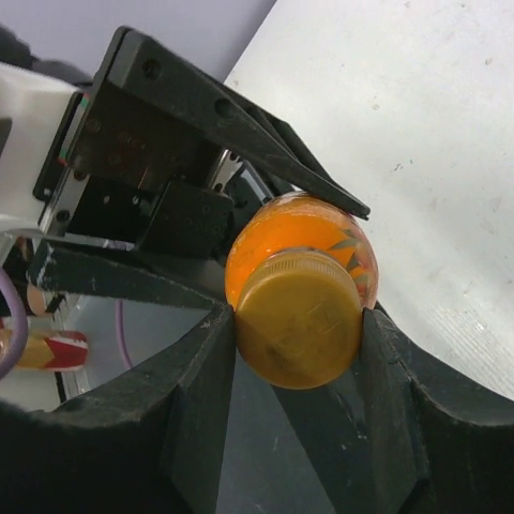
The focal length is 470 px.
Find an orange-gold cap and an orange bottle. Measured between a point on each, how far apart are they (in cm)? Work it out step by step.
Orange-gold cap: at (298, 316), depth ≈ 13.7 cm
Orange bottle: at (301, 272), depth ≈ 13.4 cm
Offset across the image ≈ 1.3 cm
Depth offset = 13.7 − 13.4 = 0.3 cm
Straight-line distance = √(offset across the image² + depth offset²) = √(1.3² + 0.3²) = 1.3 cm
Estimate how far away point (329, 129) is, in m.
0.564
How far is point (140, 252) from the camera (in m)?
0.229
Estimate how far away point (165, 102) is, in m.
0.184
